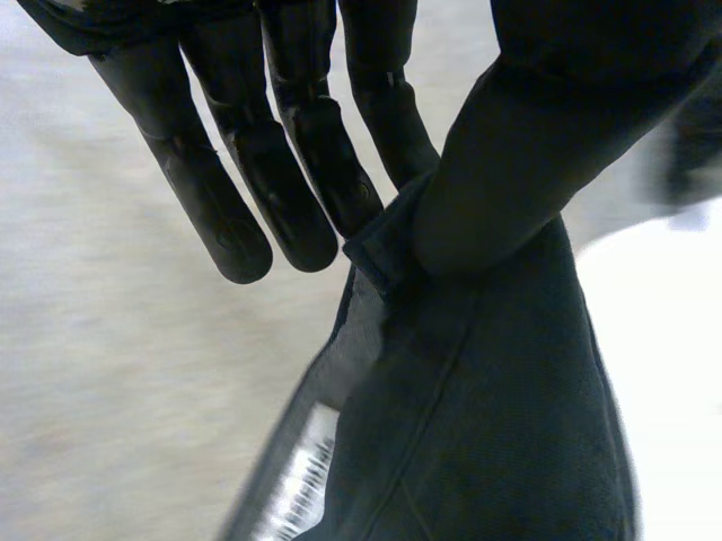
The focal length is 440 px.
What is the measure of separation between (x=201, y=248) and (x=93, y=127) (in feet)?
0.786

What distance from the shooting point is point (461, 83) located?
0.873 m

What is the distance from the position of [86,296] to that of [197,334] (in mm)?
156

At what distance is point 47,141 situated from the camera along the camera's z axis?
0.632 metres

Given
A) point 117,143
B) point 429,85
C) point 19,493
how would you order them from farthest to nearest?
1. point 429,85
2. point 117,143
3. point 19,493

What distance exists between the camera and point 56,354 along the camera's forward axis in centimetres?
58.0

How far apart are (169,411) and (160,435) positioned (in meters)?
0.032

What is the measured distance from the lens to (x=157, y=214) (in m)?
0.655

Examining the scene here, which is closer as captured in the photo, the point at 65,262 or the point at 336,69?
the point at 65,262

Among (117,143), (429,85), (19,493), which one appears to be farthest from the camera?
(429,85)

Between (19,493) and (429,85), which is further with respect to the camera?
(429,85)

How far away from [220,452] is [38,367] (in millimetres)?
261

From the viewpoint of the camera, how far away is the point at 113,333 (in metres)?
0.606

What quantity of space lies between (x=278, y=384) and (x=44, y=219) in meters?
0.400

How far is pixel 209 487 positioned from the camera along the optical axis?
0.603 meters

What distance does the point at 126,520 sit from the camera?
0.567 meters

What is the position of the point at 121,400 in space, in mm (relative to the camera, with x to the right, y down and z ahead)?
(-324, 171, 592)

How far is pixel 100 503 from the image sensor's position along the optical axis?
1.845ft

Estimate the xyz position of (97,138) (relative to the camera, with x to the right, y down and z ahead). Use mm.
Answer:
(-393, -203, 652)

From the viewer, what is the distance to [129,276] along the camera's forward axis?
627 mm

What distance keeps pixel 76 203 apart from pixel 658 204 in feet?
3.380

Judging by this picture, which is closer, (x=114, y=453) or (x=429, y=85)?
(x=114, y=453)

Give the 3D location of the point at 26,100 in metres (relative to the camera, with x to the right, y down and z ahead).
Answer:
(-0.484, -0.250, 0.633)
